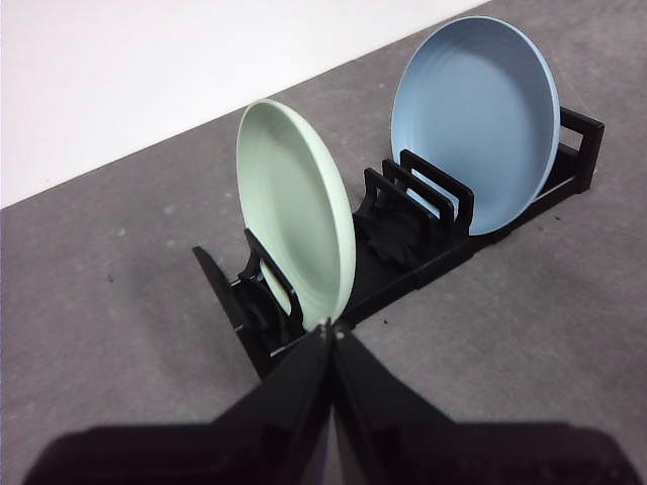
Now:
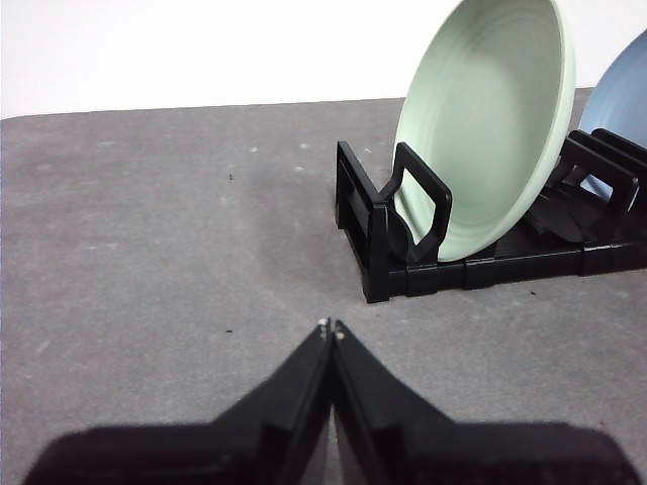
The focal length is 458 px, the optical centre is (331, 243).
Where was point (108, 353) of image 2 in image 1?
out of view
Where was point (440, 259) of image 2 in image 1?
[307, 328]
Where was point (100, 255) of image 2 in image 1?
[24, 423]
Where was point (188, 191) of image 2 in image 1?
[77, 313]
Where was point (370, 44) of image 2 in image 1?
[195, 70]
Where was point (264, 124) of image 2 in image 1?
[123, 192]
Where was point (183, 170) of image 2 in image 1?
[63, 286]
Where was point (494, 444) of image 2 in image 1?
on the gripper
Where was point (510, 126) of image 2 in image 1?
[321, 215]
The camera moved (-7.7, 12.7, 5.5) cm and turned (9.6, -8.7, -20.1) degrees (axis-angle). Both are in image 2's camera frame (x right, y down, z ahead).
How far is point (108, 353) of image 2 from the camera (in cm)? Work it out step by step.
In image 1: out of view, so can't triangulate
Estimated depth ~ 28.3 cm
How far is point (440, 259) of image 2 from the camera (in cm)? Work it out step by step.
In image 1: (307, 328)
Lens distortion: small
Without the rotation = (307, 328) rotated by (-9.6, 8.7, 20.1) degrees = (333, 407)
Parallax in y = 407 - 259 = 148 px
Pixels from centre = 407 - 243 = 164 px
Depth = (focal length * move down - pixels from centre * move ahead) / parallax = (458 * 12.7 - 164 * 5.5) / 148 = (5816.6 - 902) / 148 = 4914.6 / 148 = 33.2 cm
